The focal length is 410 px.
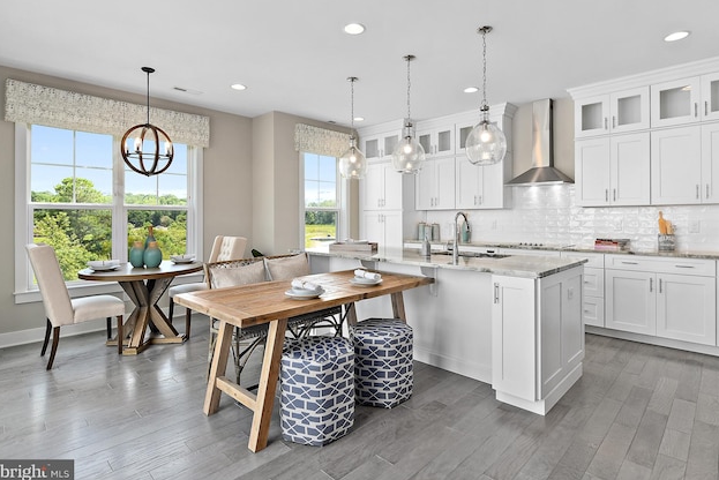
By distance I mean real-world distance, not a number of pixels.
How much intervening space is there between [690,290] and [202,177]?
5.49 metres

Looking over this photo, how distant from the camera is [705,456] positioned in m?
2.11

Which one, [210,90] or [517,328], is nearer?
[517,328]

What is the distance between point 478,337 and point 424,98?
10.1ft

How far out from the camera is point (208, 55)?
147 inches

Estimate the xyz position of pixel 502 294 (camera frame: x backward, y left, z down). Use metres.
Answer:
(-2.71, -0.94, 0.36)

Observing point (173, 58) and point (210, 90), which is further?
point (210, 90)

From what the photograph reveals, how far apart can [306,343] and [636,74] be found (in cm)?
417

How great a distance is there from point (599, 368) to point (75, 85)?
5.77m

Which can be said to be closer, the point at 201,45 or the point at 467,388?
the point at 467,388

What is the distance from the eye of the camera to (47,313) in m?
3.47

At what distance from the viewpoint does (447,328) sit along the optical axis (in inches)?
130

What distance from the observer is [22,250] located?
415 cm

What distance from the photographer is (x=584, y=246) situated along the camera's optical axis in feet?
15.8

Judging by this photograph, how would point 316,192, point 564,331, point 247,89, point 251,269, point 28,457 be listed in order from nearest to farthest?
point 28,457 → point 564,331 → point 251,269 → point 247,89 → point 316,192

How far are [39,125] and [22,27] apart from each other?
1.33 meters

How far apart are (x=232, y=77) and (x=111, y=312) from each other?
2.56 m

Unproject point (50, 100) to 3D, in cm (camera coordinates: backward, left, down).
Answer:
(-420, 312, -140)

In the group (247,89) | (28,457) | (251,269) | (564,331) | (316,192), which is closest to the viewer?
(28,457)

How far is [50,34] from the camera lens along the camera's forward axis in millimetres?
3305

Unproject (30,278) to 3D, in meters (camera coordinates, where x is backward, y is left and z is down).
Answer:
(-4.26, 3.36, 0.40)

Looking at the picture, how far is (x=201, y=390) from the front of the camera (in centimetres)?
297

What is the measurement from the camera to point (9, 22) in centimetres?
312
